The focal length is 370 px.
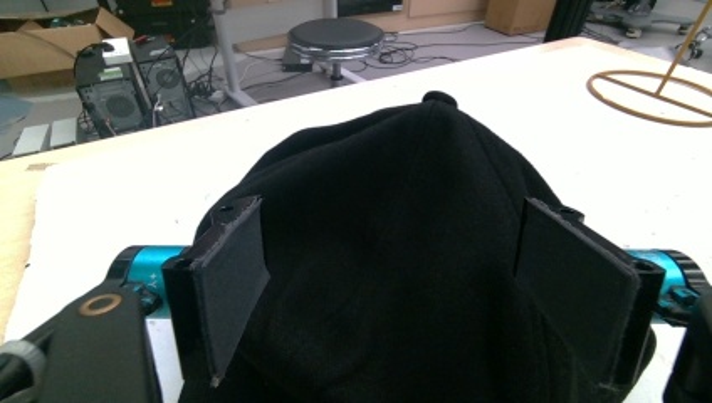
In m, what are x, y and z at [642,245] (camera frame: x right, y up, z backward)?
(0.216, -0.034, -0.272)

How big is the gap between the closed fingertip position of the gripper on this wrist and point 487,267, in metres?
0.041

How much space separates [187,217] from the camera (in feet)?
0.951

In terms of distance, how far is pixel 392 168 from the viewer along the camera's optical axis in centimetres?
16.4

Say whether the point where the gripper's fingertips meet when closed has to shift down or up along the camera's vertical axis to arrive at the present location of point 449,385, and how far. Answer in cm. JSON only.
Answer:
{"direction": "down", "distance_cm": 4.9}

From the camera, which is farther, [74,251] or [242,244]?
[74,251]

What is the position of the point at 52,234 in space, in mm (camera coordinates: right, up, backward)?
(-231, -25, -275)

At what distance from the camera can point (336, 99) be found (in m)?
0.454

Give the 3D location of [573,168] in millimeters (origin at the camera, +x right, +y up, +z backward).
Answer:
(208, 31, -347)

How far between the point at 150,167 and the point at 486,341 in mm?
337

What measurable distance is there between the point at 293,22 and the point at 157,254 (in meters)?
1.957

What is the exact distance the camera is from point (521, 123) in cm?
41.4

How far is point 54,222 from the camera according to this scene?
0.284 metres

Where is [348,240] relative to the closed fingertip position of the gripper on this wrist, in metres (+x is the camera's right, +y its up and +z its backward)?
(-0.013, -0.010, -0.046)

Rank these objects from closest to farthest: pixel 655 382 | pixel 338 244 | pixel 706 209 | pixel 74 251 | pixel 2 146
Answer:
pixel 338 244
pixel 655 382
pixel 74 251
pixel 706 209
pixel 2 146

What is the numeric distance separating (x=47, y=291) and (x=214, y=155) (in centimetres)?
17.2

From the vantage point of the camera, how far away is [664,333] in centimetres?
21.7

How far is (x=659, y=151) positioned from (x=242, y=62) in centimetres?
225.4

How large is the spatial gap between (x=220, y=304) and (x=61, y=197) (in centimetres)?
32.2

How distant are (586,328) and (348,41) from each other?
3.738 ft

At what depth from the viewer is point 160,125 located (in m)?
1.415

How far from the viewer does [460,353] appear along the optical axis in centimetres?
11.4

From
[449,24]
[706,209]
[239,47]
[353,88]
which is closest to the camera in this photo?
[706,209]

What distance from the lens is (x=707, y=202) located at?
0.313m

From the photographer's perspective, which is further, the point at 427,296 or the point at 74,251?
the point at 74,251

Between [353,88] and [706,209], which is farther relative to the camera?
[353,88]

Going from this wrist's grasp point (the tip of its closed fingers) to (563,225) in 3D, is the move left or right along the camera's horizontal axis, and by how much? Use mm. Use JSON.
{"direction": "right", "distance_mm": 38}
